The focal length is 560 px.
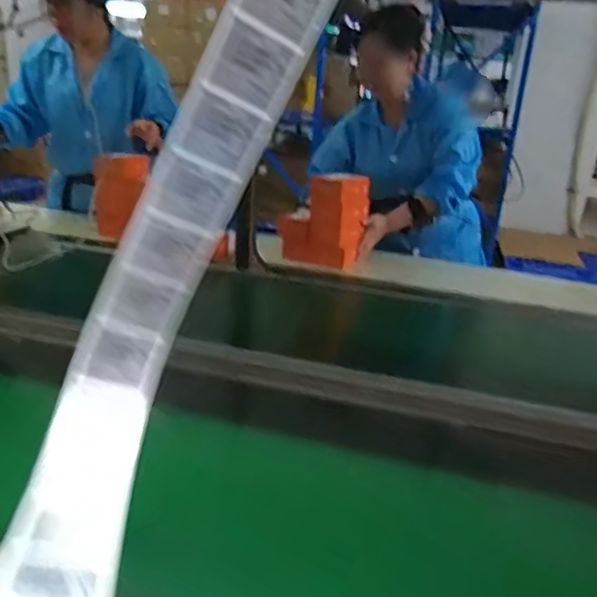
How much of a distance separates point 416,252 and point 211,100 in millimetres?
1461

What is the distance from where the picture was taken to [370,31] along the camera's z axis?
155.0cm

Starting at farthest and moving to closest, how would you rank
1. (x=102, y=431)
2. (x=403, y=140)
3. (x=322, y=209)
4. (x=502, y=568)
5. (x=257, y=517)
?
(x=403, y=140) → (x=322, y=209) → (x=257, y=517) → (x=502, y=568) → (x=102, y=431)

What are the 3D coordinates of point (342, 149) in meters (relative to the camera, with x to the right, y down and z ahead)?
(0.130, -0.441, 1.663)

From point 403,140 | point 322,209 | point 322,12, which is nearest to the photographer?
point 322,12

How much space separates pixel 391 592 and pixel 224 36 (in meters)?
0.894

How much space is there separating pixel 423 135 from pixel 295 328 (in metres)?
0.624

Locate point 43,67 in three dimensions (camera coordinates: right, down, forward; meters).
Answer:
(-0.771, -0.701, 1.698)

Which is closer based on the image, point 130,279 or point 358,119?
point 130,279

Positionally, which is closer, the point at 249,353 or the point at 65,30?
the point at 249,353

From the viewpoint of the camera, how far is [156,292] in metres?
0.337

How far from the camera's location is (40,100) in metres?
1.728

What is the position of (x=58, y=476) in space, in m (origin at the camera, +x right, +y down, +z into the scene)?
(-0.126, 0.094, 0.296)

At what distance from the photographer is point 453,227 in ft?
5.512

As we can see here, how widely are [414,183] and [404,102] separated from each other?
0.712ft

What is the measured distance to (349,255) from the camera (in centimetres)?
149.7

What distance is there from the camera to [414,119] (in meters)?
1.521

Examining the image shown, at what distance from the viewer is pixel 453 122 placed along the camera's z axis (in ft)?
4.829

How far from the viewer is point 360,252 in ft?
5.021

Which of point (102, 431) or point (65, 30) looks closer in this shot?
point (102, 431)

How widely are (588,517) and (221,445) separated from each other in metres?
0.589

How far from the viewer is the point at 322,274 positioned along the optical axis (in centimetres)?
143.1

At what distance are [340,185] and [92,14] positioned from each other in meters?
0.867
